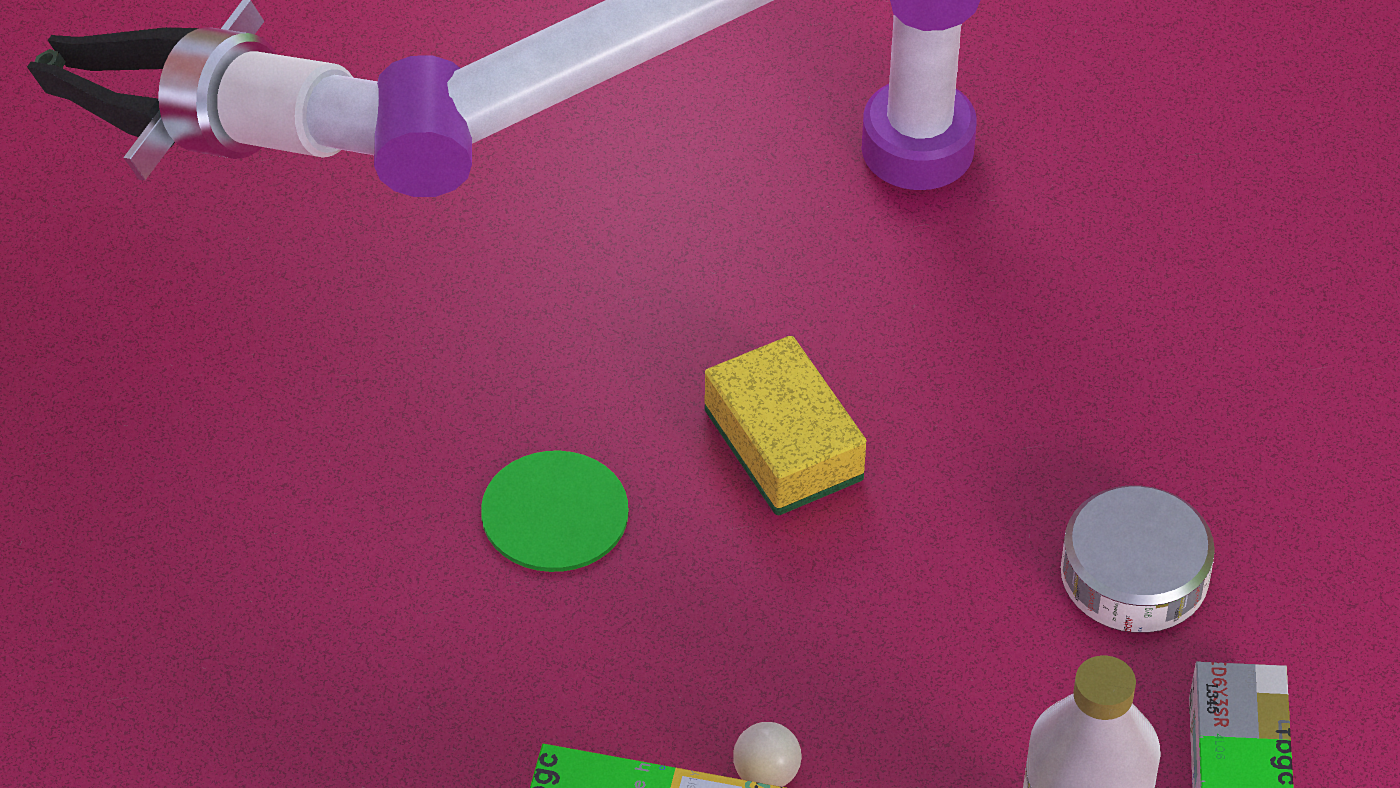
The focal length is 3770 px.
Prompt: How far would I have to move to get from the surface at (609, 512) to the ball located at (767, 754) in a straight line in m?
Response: around 0.21 m

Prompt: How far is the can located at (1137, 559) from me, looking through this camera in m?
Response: around 2.13 m

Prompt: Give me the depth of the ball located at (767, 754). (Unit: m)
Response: around 2.04 m

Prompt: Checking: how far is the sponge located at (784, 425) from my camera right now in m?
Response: around 2.18 m

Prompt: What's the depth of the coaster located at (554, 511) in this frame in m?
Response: around 2.18 m

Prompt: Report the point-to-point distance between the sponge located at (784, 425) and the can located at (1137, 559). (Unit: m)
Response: around 0.22 m

